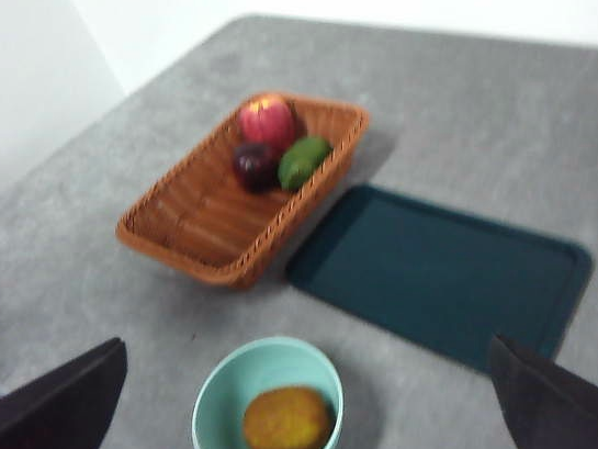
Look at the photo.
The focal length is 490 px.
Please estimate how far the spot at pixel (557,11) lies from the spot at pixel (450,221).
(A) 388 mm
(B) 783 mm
A
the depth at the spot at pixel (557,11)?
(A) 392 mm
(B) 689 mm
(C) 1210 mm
B
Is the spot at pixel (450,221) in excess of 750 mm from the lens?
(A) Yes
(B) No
B
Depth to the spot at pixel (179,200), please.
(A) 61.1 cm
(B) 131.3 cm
A
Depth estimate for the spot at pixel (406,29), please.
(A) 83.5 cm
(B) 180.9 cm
A
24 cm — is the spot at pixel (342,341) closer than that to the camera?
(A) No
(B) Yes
A
